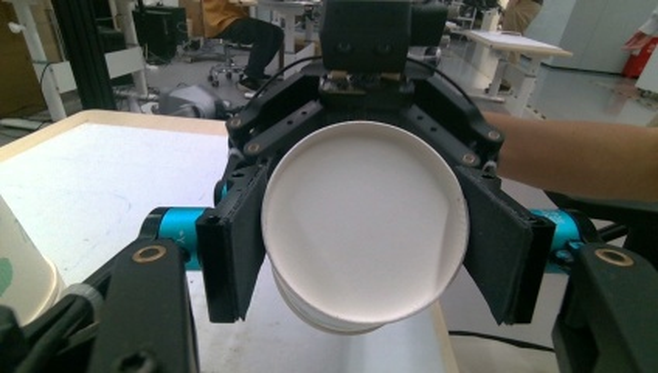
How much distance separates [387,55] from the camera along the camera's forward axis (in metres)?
0.163

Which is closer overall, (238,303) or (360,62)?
(238,303)

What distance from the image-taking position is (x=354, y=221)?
0.268 ft

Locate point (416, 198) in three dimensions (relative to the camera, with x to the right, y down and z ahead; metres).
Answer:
(0.022, 0.003, 0.084)

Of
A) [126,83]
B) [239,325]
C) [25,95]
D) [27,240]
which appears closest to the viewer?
[27,240]

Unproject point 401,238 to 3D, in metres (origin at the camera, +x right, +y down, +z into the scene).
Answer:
(0.017, 0.013, 0.082)

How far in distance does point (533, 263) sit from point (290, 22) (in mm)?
3255

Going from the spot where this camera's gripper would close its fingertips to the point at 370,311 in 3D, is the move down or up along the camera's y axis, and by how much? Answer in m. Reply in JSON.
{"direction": "down", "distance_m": 0.021}

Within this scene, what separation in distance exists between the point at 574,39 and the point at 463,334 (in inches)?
218.97

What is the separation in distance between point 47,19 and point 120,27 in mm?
742

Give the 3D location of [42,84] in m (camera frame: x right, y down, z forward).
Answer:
(-1.518, -0.539, 1.769)

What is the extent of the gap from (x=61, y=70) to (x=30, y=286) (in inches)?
87.10

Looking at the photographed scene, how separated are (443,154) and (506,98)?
13.380 ft

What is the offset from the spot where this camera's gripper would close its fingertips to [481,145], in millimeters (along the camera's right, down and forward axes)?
(61, -27, 43)

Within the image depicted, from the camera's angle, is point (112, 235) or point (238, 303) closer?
point (238, 303)

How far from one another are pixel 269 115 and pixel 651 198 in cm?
36.2

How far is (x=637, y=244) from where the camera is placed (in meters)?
0.431

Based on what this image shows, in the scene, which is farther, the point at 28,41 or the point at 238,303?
the point at 28,41

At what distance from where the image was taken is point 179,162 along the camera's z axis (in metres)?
0.460

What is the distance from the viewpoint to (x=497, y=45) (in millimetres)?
2771

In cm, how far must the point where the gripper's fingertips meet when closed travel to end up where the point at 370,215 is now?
3.1

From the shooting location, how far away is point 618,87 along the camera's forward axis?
463.3cm

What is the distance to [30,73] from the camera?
204.6 cm

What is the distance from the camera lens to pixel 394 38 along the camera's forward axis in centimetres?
15.6

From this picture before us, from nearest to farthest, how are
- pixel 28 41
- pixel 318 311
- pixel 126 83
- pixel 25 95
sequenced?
pixel 318 311, pixel 28 41, pixel 25 95, pixel 126 83

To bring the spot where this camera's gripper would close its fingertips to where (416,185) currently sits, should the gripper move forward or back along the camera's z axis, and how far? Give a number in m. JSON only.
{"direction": "back", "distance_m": 0.029}

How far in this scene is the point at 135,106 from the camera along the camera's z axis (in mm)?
2220
